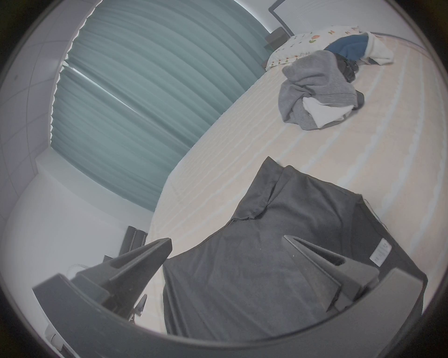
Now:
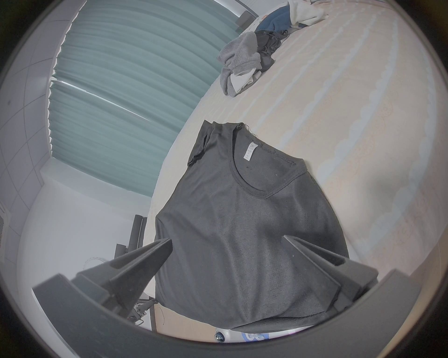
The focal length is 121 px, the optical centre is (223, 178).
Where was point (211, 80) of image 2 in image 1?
[233, 96]
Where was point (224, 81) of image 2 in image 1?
[290, 103]
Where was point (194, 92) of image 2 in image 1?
[213, 106]
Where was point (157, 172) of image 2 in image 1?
[158, 184]
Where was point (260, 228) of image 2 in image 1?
out of view
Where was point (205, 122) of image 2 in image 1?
[269, 160]
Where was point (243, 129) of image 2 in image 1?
[363, 207]
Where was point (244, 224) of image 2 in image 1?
out of view
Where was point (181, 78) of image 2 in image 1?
[202, 88]
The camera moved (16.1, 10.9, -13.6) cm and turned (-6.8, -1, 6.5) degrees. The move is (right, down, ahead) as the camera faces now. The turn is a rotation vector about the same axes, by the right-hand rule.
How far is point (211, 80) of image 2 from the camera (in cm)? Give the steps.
Match in image 1: (233, 96)
Lens distortion: too large to triangulate
Depth ~ 120.1 cm
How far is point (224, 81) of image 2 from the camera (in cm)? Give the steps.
Match in image 1: (290, 103)
Lens distortion: too large to triangulate
Depth ~ 38.2 cm
